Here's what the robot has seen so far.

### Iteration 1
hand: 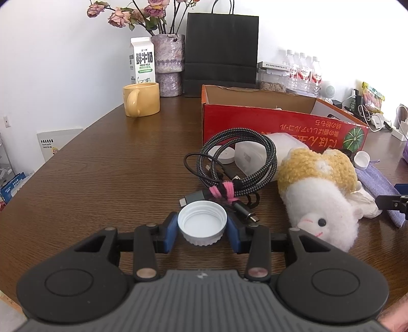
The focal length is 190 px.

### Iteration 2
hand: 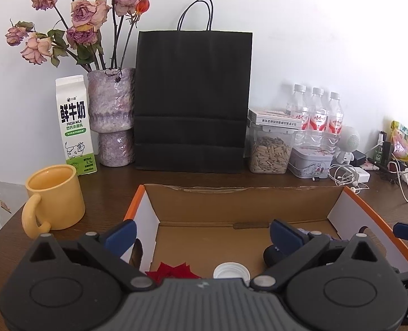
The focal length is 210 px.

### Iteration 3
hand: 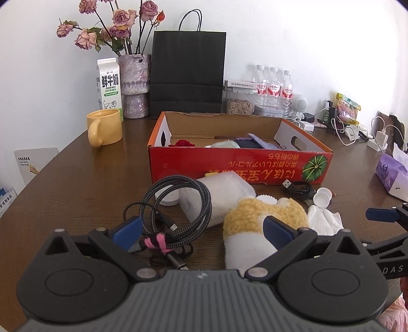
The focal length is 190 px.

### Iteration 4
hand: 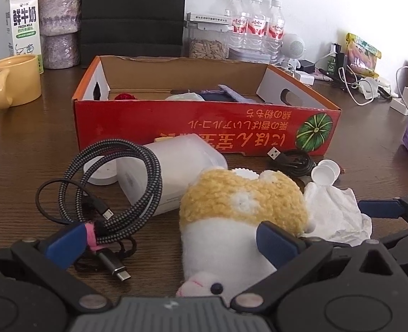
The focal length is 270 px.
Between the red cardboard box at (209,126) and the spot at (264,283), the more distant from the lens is the red cardboard box at (209,126).
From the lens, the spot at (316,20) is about 0.759 meters away.
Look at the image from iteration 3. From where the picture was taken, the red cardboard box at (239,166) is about 0.288 meters away.
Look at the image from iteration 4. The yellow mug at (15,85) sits 0.353 meters from the camera.
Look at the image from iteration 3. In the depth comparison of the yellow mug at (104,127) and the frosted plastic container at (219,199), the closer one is the frosted plastic container.
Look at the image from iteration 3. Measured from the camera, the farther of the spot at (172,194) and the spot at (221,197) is the spot at (172,194).
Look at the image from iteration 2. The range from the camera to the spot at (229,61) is 0.404 meters.
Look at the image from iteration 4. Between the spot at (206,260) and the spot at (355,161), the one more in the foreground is the spot at (206,260).
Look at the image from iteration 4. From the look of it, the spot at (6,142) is 0.284 meters from the camera.
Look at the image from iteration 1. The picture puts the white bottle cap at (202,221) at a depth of 0.146 meters.
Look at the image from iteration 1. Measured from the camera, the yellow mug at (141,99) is 0.422 meters away.
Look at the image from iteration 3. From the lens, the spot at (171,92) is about 0.622 meters away.
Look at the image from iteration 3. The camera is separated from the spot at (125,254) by 0.070 meters.
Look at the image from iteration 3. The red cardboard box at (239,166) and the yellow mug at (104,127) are 0.338 meters apart.
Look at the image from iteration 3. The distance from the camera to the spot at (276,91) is 0.695 meters.
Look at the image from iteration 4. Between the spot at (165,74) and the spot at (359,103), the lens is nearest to the spot at (165,74).
